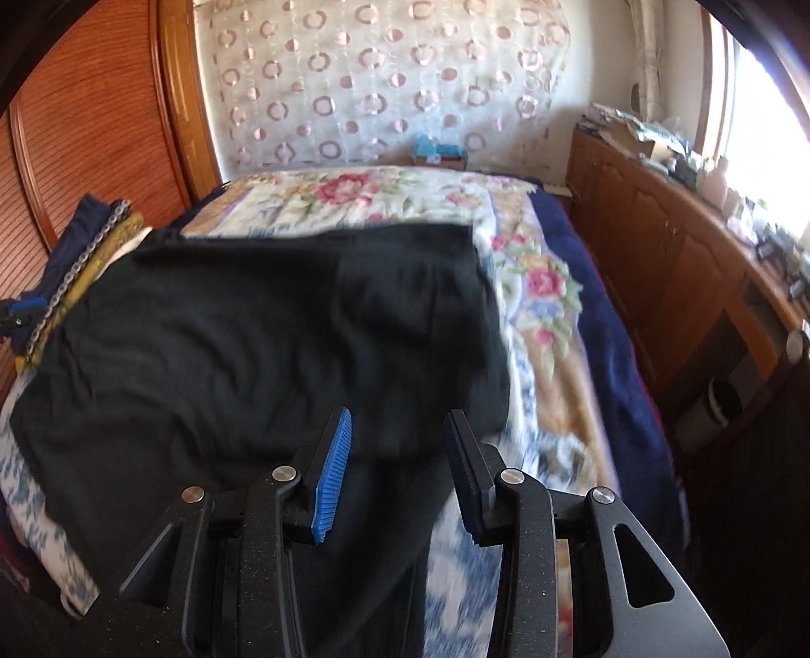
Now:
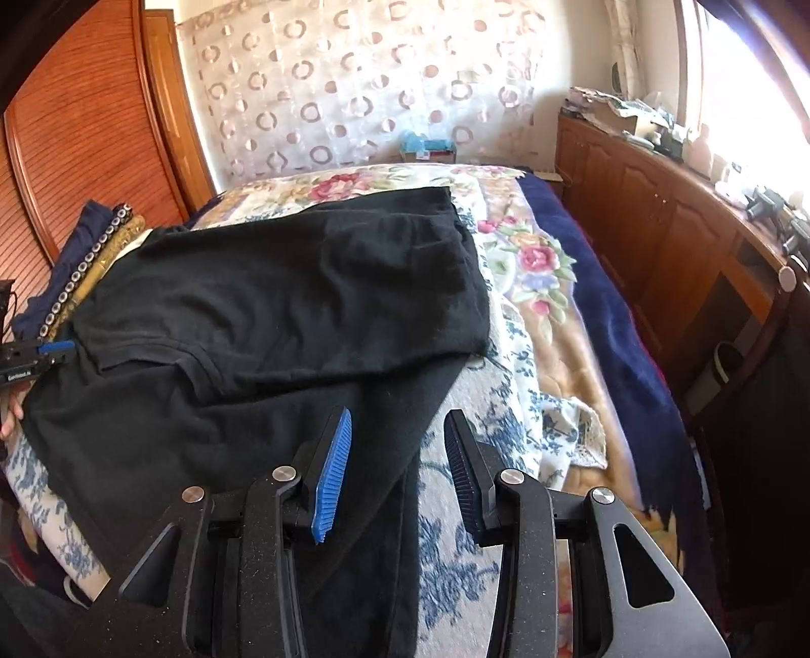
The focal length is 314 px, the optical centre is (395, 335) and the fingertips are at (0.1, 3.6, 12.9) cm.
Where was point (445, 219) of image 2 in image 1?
[470, 264]
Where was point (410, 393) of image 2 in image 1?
[424, 478]
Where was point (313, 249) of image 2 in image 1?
[325, 286]
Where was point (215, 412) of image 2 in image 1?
[219, 473]
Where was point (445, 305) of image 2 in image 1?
[465, 384]
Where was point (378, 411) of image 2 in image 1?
[391, 492]
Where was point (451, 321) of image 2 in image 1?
[471, 406]
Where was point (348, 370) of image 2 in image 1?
[362, 447]
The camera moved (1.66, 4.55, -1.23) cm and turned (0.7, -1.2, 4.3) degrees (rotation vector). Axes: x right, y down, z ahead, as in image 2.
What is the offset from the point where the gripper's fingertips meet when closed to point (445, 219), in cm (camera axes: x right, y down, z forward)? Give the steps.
Same point in image 1: (470, 264)
Lens distortion: too large to triangulate
Depth ≈ 24.9 cm
Right of the camera ≈ 4.2 cm
Down from the camera ≈ -9.8 cm
From the fingertips = (right, down, depth) - fingertips = (4.2, -9.8, 24.9) - (0.1, 3.6, 12.9) = (4.1, -13.4, 12.0) cm
If I closed now, would that point be between the fingertips? no
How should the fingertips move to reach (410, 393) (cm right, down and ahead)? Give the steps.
Same point in image 1: (424, 478)
Lens distortion: too large to triangulate
Depth ≈ 16.3 cm
Right of the camera = (x - centre x) × depth / focal length = (410 - 395) × 16.3 / 314 = 0.8 cm
Down from the camera = (y - centre y) × depth / focal length = (393 - 335) × 16.3 / 314 = 3.0 cm
From the fingertips = (right, down, depth) - fingertips = (0.8, 3.0, 16.3) - (0.1, 3.6, 12.9) = (0.7, -0.6, 3.4) cm
If I closed now, would that point be between the fingertips? no
